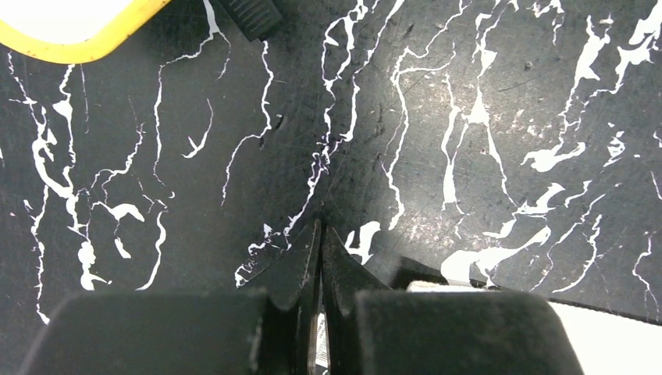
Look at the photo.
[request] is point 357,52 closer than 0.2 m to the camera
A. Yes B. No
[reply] A.
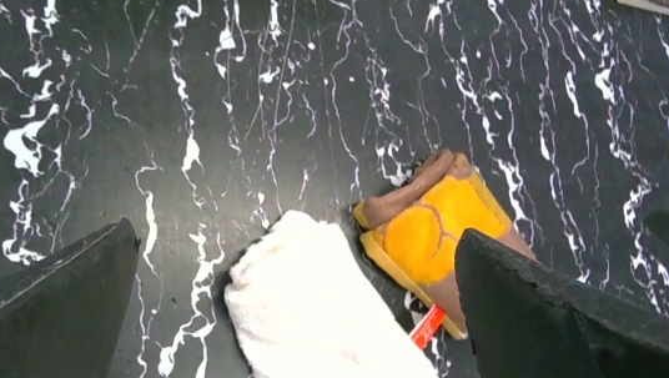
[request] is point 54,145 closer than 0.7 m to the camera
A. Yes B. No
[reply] A.
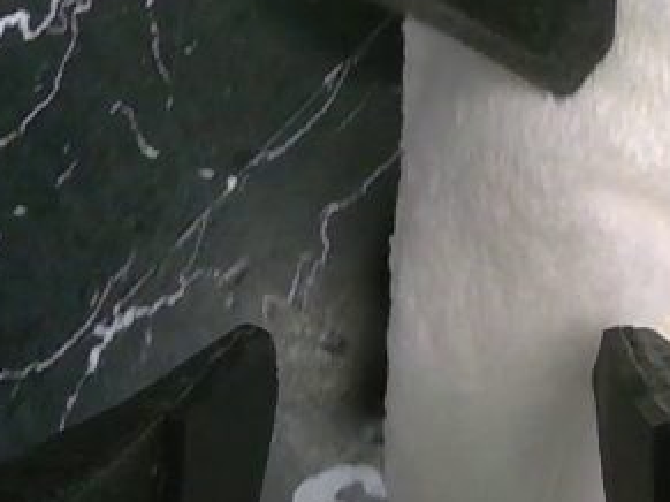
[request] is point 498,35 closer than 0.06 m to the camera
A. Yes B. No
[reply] B.
